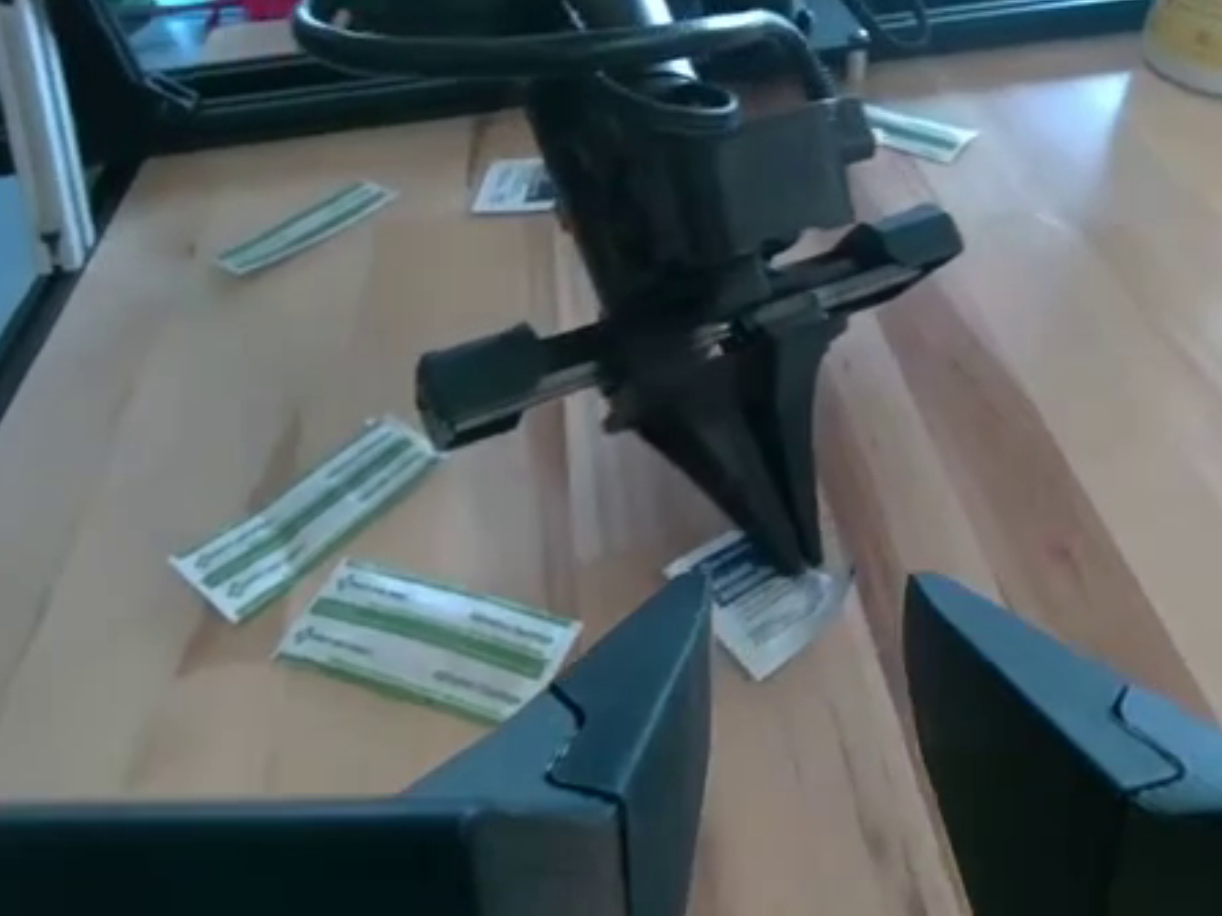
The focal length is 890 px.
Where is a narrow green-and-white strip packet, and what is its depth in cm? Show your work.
Location: (455, 649)
Opposite edges: (412, 699), (444, 585)
Span in the image = √((444 − 412)² + (699 − 585)²) = 118 px
Real span ≈ 3.8 cm
Distance = focal length × real span / span in the image = 890 × 3.8 / 118 = 28.7 cm
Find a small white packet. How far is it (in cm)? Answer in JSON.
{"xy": [777, 608], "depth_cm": 27.8}
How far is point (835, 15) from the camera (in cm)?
52.4
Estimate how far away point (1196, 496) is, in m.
0.301
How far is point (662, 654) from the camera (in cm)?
8.1
